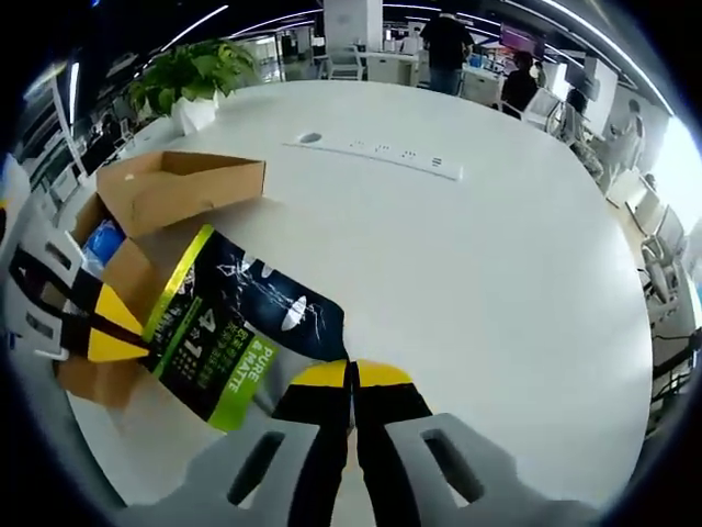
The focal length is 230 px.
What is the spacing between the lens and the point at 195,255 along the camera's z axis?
139mm

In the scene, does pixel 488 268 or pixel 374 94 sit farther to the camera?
pixel 374 94

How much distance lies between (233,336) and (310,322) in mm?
52

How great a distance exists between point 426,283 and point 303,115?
0.460 meters

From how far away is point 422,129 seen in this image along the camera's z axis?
38.0 cm

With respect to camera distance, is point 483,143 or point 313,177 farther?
point 483,143

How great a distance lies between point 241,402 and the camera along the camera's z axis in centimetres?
11.3

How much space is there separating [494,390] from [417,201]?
0.204 m

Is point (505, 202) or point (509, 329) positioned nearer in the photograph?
point (509, 329)

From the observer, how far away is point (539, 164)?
13.17 inches

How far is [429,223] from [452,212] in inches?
1.47

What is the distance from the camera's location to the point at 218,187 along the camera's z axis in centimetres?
17.8

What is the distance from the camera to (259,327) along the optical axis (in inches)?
5.29

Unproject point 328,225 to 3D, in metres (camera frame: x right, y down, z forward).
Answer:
(-0.023, -0.034, 0.228)

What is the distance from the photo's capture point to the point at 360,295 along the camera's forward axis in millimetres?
181

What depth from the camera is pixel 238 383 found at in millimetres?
117

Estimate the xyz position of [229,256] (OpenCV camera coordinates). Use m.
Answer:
(-0.086, -0.002, 0.149)

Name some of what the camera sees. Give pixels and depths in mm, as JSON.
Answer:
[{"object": "pouch", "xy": [236, 324], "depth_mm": 132}]
